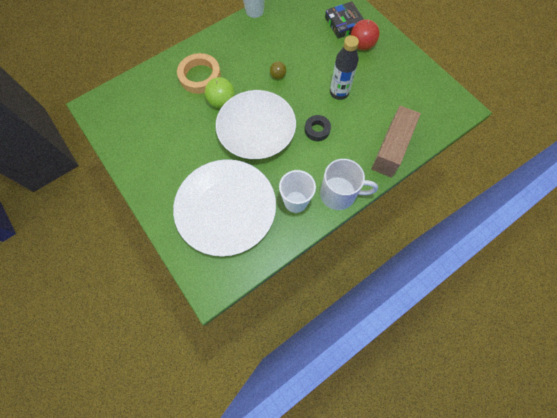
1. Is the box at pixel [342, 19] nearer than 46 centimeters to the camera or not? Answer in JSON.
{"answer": false}
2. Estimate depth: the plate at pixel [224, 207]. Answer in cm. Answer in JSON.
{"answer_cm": 77.6}
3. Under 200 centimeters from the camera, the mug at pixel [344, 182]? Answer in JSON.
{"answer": true}
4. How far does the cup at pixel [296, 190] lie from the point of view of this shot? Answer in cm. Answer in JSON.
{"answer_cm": 78.0}
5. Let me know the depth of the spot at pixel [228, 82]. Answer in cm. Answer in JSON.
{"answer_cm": 82.7}
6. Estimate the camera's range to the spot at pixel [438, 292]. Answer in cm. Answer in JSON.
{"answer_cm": 155.3}
